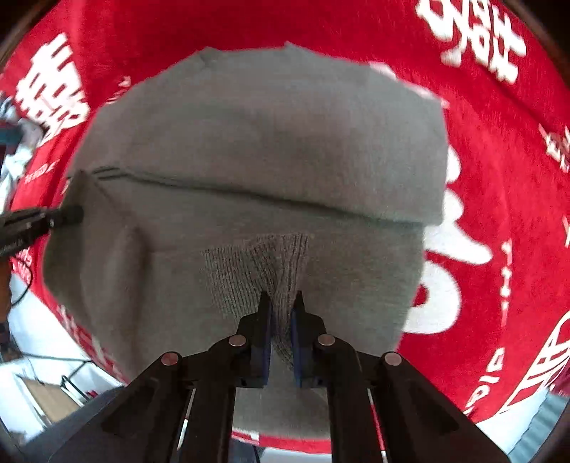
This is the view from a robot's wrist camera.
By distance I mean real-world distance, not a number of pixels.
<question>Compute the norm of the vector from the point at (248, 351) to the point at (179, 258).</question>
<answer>11.8 cm.</answer>
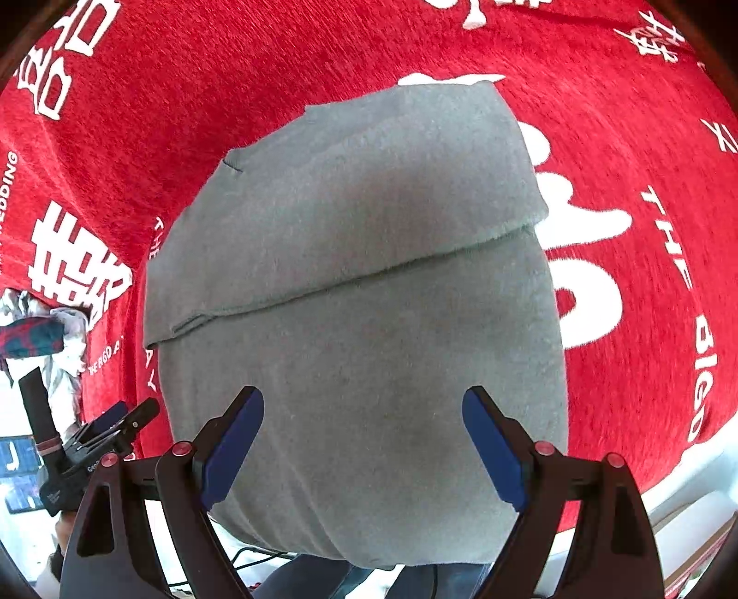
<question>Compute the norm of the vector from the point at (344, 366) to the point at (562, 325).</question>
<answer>15.6 cm.</answer>
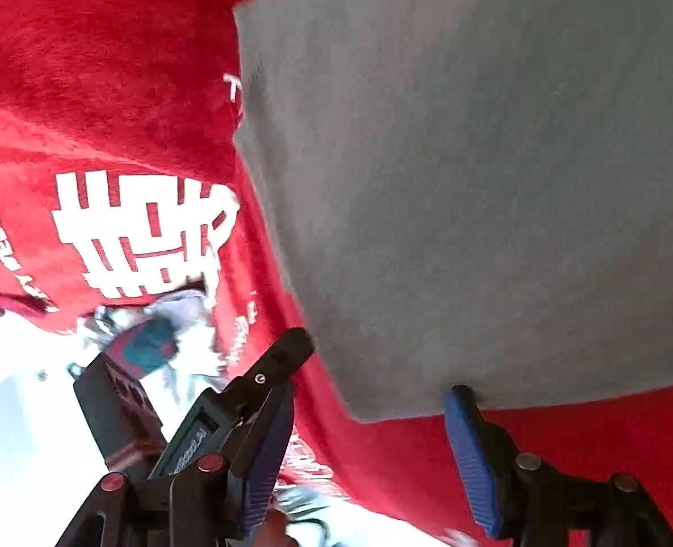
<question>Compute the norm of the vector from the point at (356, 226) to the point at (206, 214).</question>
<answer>43.4 cm.</answer>
